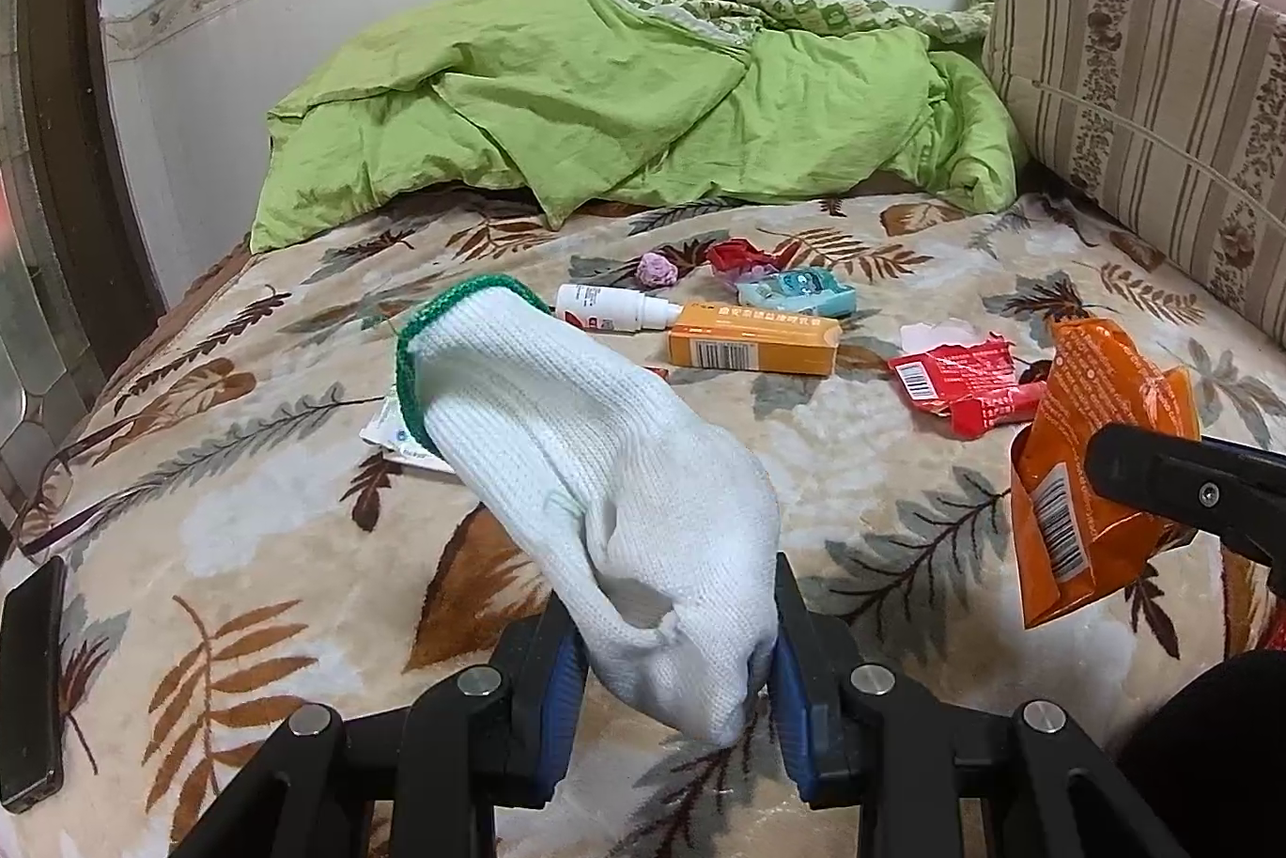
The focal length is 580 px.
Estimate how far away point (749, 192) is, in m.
0.666
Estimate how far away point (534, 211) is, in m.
0.638
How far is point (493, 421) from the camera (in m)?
0.106
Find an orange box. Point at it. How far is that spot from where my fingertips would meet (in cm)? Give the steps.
Where the fingertips would meet: at (675, 570), depth ≈ 13.1 cm
Orange box: at (712, 335), depth ≈ 35.2 cm
Ahead = object depth - fingertip depth = 35.2 - 13.1 = 22.1 cm
Right of the fingertips ≈ 2.2 cm
Down from the fingertips ≈ -8.7 cm
Straight-line distance = sqrt(ahead^2 + right^2 + down^2) = sqrt(22.1^2 + 2.2^2 + (-8.7)^2) = 23.9 cm
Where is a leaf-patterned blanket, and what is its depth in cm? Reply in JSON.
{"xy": [257, 564], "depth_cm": 22.0}
